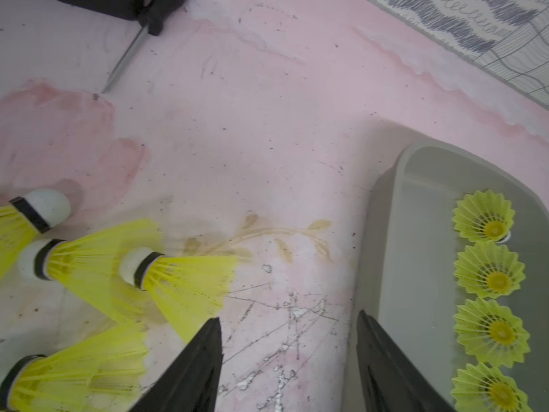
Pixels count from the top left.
Input: What is the direct line distance between the spot at 150,281 and the spot at 493,250? I need it in mm.
Output: 364
Input: Find the distance between the spot at 264,23 and the spot at 30,96. I need it in mm.
Output: 233
Input: From the camera's viewpoint, is the spot at 388,110 closer in than the spot at 150,281?
Output: Nope
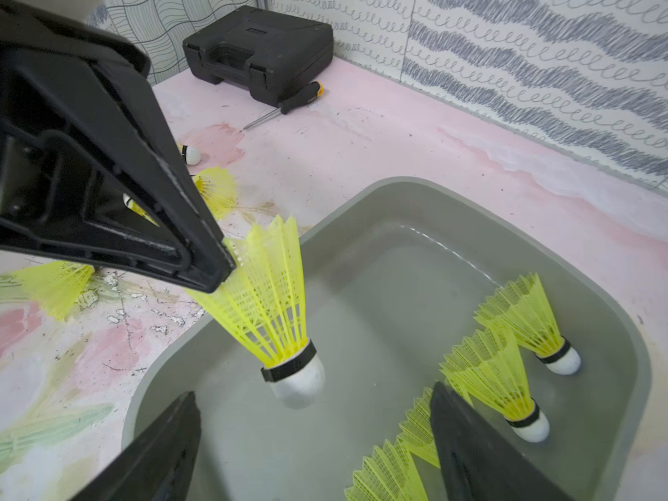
Input: What is the direct line distance between the spot at 561,399 and the spot at 187,341? I need it in mm.
Output: 314
Input: Find the distance between the spot at 148,483 and the spot at 505,406. I need it in mm.
Output: 248
Input: From the camera's viewpoint, is the spot at 561,399 closer in than the spot at 148,483?
Output: Nope
